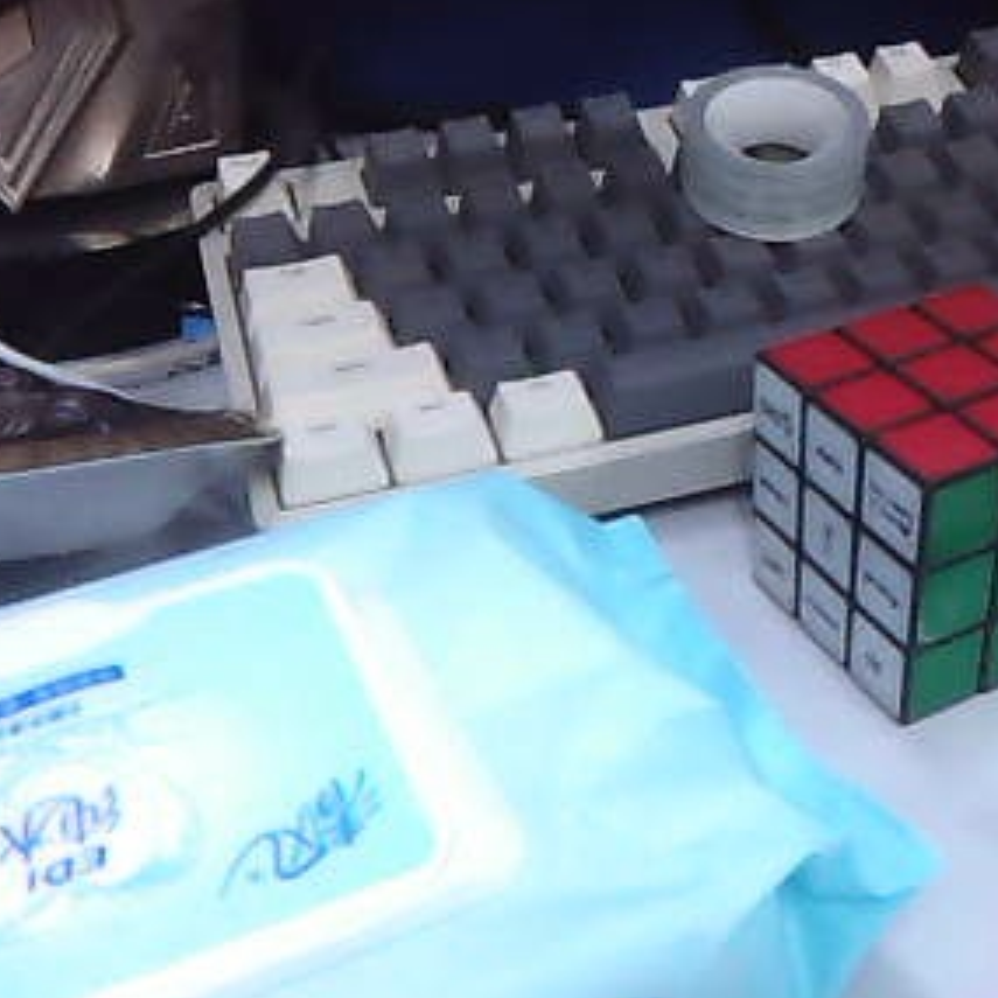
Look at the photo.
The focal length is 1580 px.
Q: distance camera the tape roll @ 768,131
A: The tape roll @ 768,131 sits about 41.0 cm away.
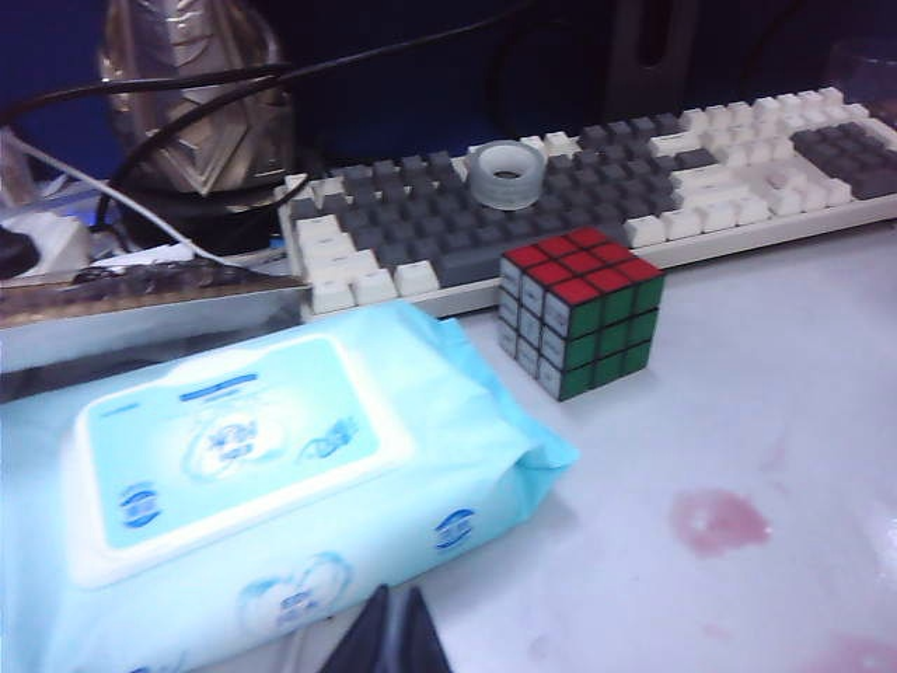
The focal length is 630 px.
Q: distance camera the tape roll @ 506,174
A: The tape roll @ 506,174 sits about 41.4 cm away.
